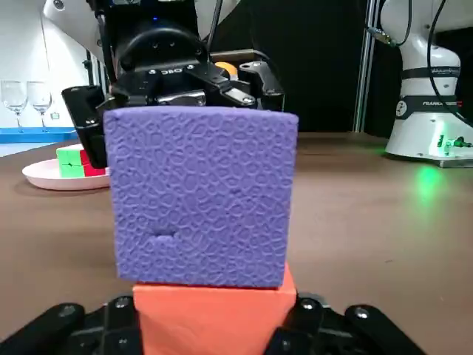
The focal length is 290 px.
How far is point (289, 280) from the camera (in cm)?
10.8
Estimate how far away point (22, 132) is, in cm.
98.9
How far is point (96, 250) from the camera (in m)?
0.254
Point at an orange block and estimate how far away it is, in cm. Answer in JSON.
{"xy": [185, 321], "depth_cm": 10.4}
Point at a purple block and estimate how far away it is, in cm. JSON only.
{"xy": [202, 174], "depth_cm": 9.0}
